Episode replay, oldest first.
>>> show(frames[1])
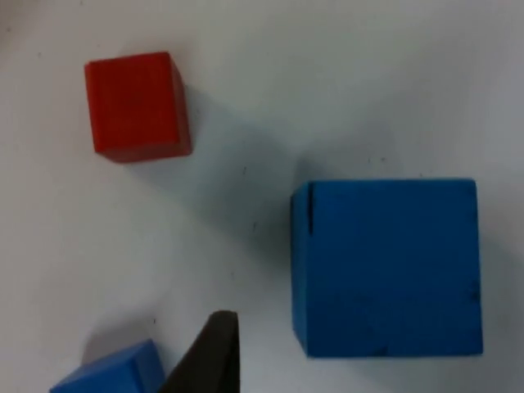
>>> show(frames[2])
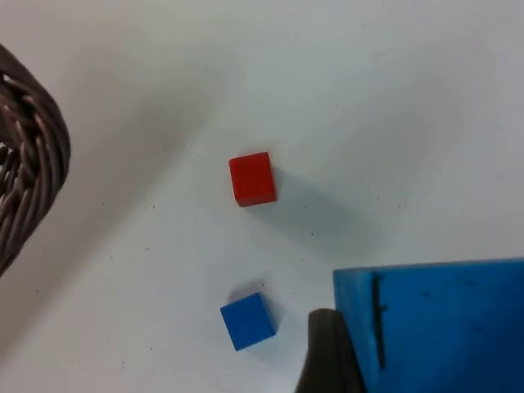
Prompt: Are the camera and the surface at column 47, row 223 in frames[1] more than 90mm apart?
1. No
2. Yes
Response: 2

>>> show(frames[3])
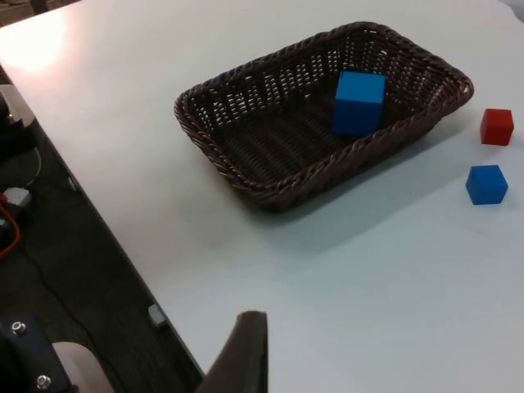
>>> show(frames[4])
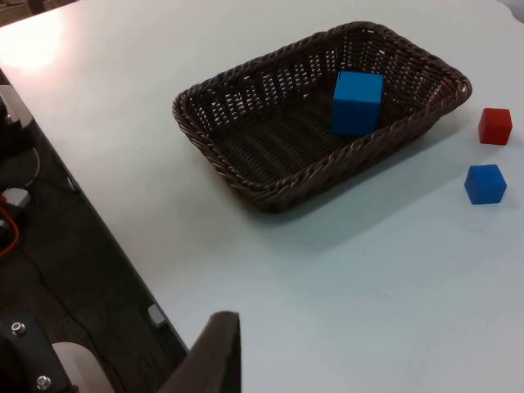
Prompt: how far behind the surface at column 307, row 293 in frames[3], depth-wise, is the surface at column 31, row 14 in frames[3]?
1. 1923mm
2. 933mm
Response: 1

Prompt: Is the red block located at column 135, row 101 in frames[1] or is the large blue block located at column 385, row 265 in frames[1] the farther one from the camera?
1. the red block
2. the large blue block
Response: 1

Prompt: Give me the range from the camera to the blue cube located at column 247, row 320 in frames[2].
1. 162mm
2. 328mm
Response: 2

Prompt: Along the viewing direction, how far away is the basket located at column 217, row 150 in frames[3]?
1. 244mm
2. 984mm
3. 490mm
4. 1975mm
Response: 3

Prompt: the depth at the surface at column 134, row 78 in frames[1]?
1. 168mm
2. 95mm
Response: 1

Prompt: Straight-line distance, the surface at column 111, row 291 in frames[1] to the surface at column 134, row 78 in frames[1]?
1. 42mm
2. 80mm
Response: 2

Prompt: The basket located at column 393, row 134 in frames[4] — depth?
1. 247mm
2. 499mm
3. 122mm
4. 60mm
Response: 2

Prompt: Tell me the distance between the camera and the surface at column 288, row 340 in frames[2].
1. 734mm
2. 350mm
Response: 2

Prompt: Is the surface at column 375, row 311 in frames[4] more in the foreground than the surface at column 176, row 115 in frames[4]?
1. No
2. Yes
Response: 2

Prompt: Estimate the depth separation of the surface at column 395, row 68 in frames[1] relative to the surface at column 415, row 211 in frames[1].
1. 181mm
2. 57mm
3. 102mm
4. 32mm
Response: 2

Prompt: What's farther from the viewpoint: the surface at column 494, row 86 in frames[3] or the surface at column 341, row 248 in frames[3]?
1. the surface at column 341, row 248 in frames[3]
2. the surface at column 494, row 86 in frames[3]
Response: 2

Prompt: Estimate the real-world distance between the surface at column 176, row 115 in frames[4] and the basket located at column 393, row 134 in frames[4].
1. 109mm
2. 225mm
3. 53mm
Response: 2

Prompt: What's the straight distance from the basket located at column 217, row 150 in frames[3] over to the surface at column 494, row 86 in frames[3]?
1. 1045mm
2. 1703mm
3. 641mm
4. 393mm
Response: 4

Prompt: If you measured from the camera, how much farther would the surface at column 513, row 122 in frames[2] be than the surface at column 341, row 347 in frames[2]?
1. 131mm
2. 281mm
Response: 2

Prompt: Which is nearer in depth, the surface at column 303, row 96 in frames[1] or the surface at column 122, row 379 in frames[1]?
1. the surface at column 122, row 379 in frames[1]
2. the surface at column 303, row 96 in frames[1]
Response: 1

